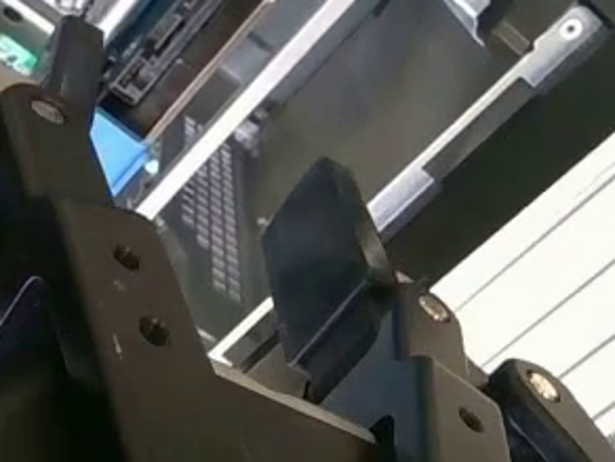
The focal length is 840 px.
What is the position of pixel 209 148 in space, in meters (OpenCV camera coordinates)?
(-0.026, -0.021, 0.215)

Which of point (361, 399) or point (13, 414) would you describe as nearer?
point (13, 414)

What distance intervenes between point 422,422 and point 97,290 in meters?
0.039

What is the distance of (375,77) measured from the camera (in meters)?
0.301

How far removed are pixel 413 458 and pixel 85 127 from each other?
60 millimetres

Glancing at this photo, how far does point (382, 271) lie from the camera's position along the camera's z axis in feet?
0.455

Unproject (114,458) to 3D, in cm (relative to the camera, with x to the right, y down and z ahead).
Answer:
(-1.6, 1.9, 6.8)

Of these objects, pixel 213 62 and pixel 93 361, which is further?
pixel 213 62

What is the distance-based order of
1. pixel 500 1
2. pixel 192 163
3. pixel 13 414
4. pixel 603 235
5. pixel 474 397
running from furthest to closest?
pixel 603 235, pixel 192 163, pixel 500 1, pixel 474 397, pixel 13 414

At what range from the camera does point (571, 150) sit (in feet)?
0.674

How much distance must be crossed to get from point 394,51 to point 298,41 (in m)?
0.107

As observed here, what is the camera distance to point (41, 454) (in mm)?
70

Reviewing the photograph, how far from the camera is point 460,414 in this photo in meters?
0.100

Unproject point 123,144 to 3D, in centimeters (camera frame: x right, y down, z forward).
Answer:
(-4.7, -2.2, 20.7)

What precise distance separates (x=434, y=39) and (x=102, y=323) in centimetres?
21.9

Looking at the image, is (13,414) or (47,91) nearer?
(13,414)

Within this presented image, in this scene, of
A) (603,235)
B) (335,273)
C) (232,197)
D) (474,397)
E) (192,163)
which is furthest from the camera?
(603,235)

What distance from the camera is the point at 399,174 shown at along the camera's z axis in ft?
0.699

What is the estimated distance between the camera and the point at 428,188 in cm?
21.3

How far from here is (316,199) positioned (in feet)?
0.515

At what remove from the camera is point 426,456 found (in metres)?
0.090

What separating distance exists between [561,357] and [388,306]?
38.4 cm

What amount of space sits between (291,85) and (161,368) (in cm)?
30.2
